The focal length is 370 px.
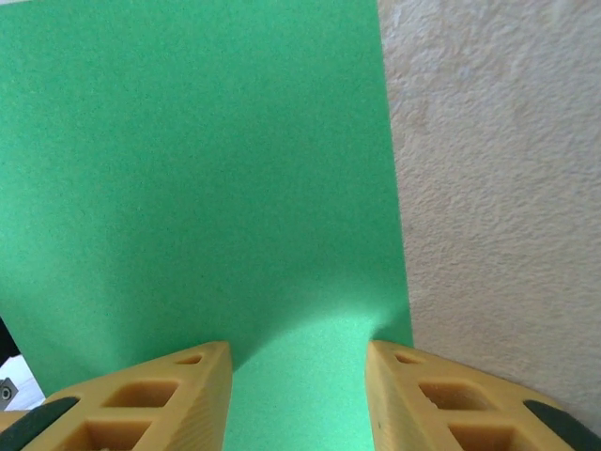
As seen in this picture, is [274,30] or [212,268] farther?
[212,268]

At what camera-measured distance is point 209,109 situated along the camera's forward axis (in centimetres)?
7.2

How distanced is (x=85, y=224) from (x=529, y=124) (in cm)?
9.0

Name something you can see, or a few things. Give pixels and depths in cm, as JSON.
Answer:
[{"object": "sheet", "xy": [206, 169], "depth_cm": 7.7}]

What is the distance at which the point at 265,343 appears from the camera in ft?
0.290

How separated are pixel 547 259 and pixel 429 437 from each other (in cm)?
3.2

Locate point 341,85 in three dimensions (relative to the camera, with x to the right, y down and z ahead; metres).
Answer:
(0.008, -0.024, 0.065)

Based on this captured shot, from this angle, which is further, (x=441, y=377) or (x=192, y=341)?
(x=192, y=341)

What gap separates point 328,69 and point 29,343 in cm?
11.4

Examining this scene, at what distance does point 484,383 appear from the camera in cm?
6.9

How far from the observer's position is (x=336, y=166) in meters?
0.070

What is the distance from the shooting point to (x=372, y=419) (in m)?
0.090

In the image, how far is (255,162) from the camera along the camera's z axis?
0.073 metres

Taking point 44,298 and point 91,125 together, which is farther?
point 44,298

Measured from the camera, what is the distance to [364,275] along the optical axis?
0.252 ft

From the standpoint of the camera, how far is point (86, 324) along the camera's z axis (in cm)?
9.7

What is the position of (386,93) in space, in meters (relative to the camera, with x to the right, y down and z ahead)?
(0.015, -0.022, 0.064)

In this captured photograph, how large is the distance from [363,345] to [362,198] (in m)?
0.035
